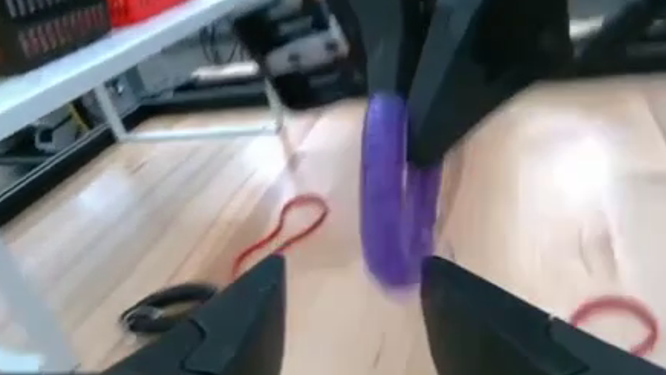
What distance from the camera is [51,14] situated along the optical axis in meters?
0.30

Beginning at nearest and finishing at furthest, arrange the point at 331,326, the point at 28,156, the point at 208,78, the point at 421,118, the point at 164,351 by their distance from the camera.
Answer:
the point at 164,351, the point at 421,118, the point at 331,326, the point at 208,78, the point at 28,156

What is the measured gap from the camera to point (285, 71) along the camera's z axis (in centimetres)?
22.6

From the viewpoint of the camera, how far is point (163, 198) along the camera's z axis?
420 mm

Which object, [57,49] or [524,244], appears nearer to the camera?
[524,244]

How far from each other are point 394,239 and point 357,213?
0.22 meters

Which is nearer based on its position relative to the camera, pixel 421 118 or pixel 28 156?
pixel 421 118

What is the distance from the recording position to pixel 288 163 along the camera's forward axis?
0.43 metres

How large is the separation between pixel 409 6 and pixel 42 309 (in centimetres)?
22.2

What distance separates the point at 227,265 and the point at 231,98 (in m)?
0.30

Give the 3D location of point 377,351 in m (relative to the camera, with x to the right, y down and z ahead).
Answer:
(0.021, 0.078, 0.235)

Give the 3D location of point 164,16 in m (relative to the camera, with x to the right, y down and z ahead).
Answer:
(-0.131, -0.133, 0.380)

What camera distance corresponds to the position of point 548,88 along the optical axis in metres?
0.45

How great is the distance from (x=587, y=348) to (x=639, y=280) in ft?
0.69

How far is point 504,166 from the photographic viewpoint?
35.4 cm

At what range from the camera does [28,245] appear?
39.5cm

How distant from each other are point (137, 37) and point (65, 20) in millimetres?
47

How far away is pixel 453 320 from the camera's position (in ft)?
0.29

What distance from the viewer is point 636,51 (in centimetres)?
43.3

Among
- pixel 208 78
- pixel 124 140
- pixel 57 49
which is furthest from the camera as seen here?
pixel 208 78

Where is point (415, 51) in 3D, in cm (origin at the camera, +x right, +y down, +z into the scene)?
(2.6, -4.4, 16.1)

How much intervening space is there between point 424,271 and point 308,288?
184 mm

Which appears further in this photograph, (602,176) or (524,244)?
(602,176)
